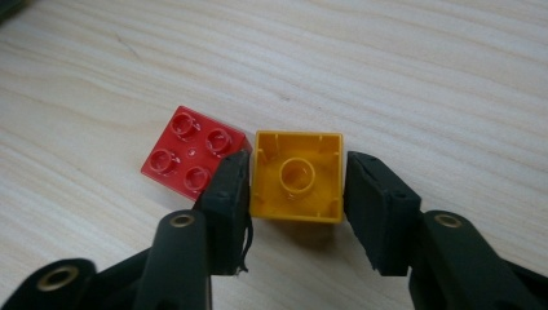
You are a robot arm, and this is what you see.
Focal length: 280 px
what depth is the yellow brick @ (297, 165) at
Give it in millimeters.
Approximately 93 mm

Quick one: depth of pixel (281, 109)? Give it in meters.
Approximately 0.132 m

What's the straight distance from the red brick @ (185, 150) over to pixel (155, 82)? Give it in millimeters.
Approximately 54 mm

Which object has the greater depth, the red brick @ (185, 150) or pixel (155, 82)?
Pixel (155, 82)

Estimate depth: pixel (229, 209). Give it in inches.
Approximately 2.8 in

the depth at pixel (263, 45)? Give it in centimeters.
Approximately 14.3 cm

